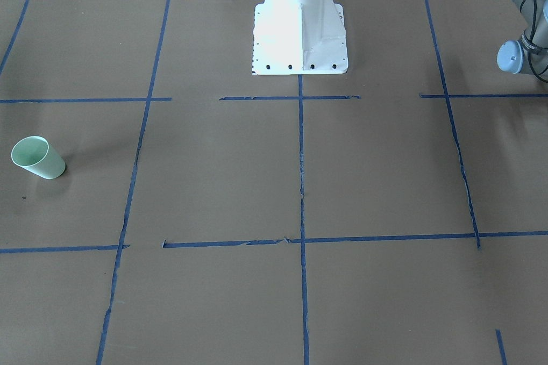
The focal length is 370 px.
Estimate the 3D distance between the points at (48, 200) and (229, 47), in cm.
60.3
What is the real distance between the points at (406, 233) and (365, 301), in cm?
18.2
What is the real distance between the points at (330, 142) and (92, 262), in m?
0.599
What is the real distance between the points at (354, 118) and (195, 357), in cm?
66.4
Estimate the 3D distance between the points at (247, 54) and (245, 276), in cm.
63.2
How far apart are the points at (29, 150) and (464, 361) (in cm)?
104.9
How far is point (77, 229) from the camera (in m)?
0.822
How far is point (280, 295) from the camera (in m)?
0.784
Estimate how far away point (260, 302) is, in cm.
77.9
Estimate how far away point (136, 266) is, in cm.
79.7
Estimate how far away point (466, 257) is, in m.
0.839
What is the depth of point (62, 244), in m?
0.812
